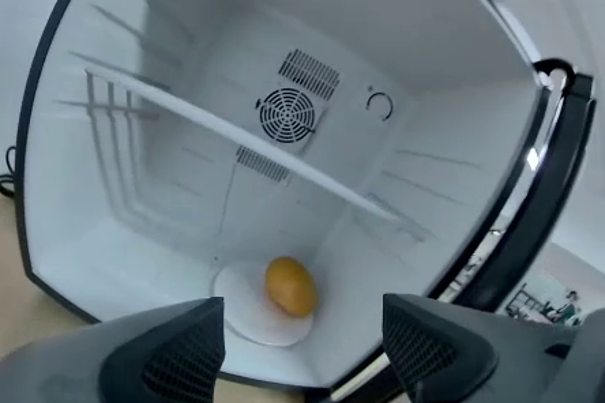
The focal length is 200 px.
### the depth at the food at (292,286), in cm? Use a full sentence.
The distance between the lens and the food at (292,286) is 27.2 centimeters.

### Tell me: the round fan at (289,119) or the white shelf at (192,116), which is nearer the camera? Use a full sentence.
Comparing the round fan at (289,119) and the white shelf at (192,116), the smaller distance from the camera belongs to the white shelf.

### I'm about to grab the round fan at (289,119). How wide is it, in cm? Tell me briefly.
The round fan at (289,119) is roughly 7.6 centimeters across.

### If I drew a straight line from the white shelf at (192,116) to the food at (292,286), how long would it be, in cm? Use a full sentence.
Going straight from the white shelf at (192,116) to the food at (292,286) covers 23.8 centimeters.

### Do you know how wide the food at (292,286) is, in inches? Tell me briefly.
For the food at (292,286), the width is 2.7 inches.

